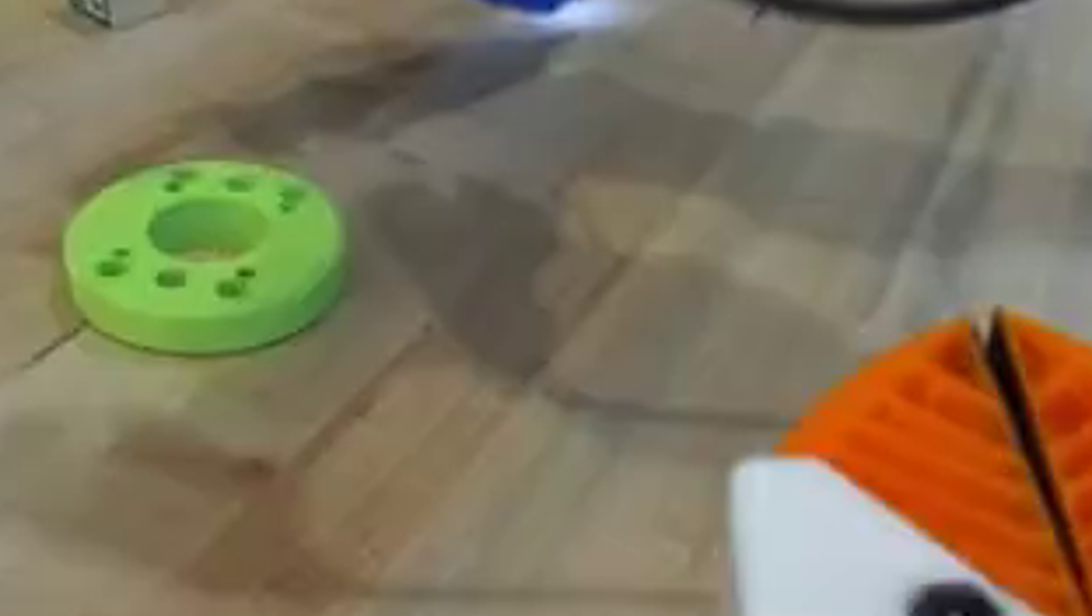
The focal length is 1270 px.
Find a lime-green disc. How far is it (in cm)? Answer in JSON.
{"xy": [204, 250], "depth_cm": 43.9}
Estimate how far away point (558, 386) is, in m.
0.416
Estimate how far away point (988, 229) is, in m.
0.530
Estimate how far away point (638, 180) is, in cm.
52.1
